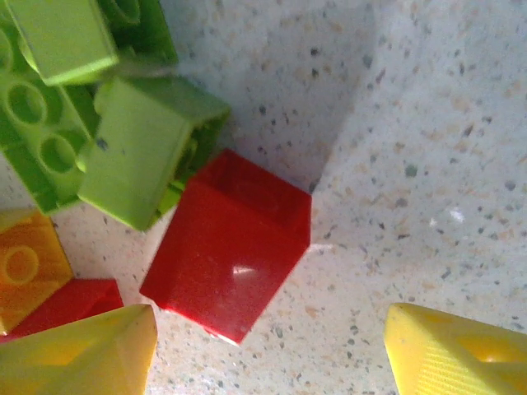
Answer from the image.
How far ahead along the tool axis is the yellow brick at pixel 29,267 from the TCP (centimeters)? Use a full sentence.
Depth-wise, along the approach, the yellow brick at pixel 29,267 lies in front of the fingers by 2.1 centimeters.
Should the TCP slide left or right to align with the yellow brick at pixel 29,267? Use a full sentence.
To center on the yellow brick at pixel 29,267, the arm must translate left.
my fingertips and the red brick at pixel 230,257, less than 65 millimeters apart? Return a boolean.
true
